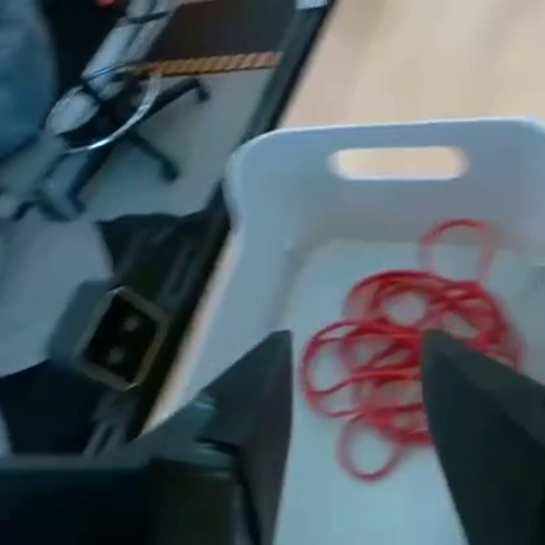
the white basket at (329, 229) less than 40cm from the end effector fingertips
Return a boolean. True
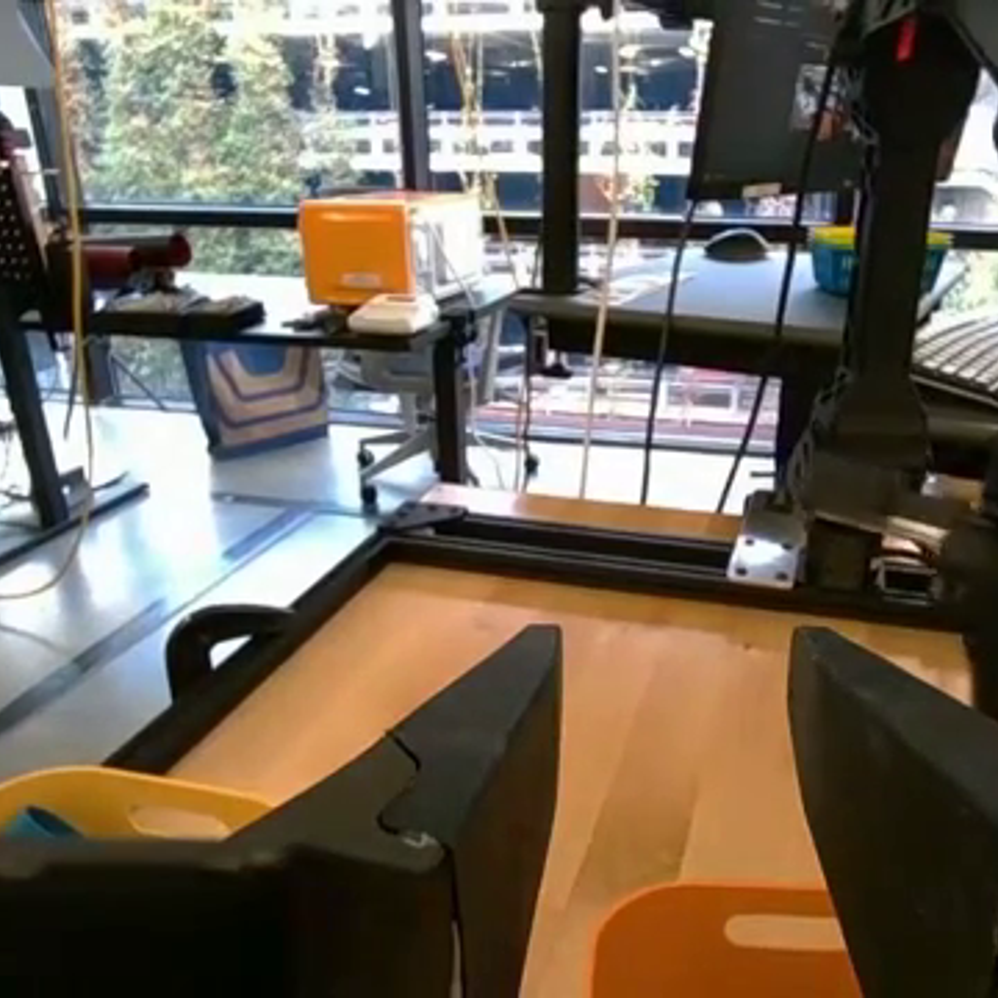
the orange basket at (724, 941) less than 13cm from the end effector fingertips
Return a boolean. False
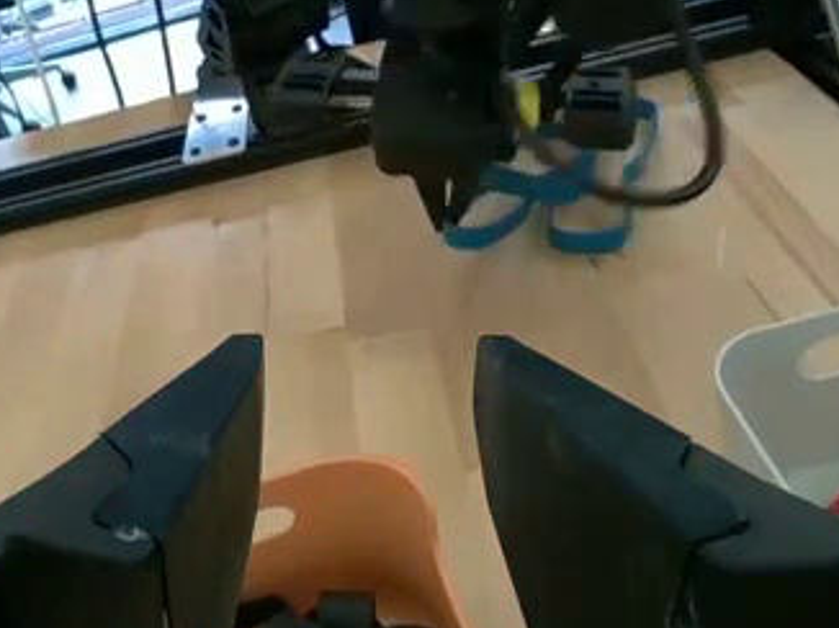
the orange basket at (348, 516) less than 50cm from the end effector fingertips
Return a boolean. True
